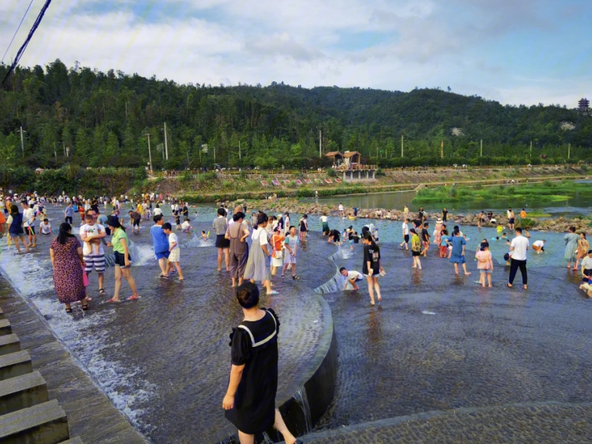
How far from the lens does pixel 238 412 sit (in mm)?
3530

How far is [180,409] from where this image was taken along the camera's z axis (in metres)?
4.57

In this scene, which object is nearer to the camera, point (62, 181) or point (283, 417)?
point (283, 417)

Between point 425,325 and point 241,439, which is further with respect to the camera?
point 425,325

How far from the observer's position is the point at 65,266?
7.41m

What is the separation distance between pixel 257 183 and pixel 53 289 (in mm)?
50645

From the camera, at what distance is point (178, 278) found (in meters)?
10.8

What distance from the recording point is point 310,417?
16.7 ft

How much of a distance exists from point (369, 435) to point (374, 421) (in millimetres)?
381

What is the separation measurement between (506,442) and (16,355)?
192 inches

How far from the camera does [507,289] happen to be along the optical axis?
11.2 m

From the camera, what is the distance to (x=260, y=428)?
3.55 m

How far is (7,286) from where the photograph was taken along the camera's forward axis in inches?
327

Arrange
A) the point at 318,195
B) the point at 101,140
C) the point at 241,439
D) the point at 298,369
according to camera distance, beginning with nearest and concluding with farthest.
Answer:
the point at 241,439
the point at 298,369
the point at 318,195
the point at 101,140

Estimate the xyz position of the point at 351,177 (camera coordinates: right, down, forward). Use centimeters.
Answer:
(911, -713, 7134)

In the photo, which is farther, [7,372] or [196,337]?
[196,337]

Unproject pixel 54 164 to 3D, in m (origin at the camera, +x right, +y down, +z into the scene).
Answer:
(-34.29, -8.13, 64.96)

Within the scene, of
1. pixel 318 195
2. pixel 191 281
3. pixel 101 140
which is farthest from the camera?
pixel 101 140

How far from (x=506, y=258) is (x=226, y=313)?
9969 millimetres

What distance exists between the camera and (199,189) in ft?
183

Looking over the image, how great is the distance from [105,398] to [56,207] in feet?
125

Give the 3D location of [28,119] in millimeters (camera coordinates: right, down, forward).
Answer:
(-46885, -17887, 80653)

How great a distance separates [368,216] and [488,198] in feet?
69.8
